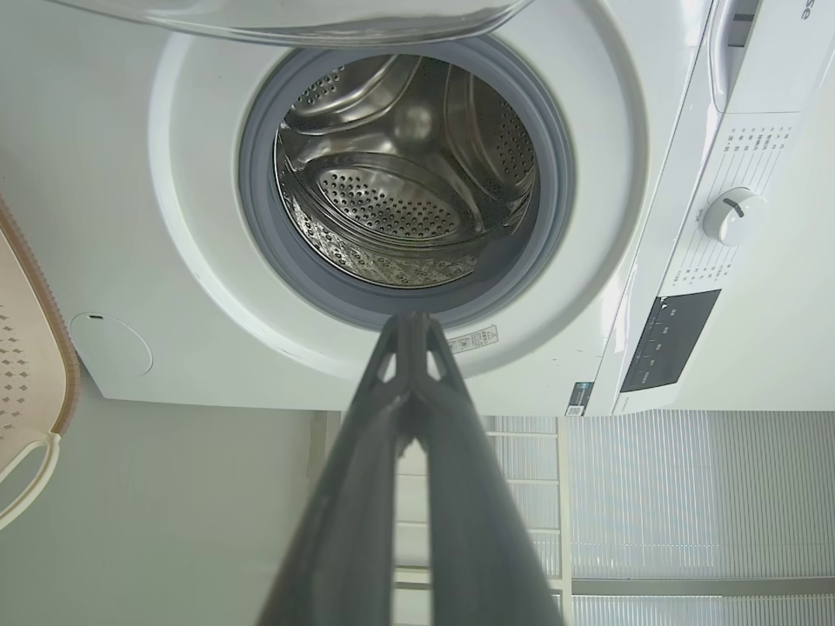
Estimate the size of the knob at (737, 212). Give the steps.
Real span ~ 5.8 cm
Endpoints: (720, 243), (750, 191)
Apparent span = sqrt((750 - 720)**2 + (243 - 191)**2) = 60 px
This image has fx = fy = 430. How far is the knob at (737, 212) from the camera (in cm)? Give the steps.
Distance = focal length * real span / apparent span = 430 * 5.8 / 60 = 41.6 cm
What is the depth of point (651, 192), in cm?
41.9
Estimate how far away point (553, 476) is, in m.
1.917
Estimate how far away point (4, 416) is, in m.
0.407
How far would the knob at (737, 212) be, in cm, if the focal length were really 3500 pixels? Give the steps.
Distance = focal length * real span / apparent span = 3500 * 5.8 / 60 = 338.3 cm
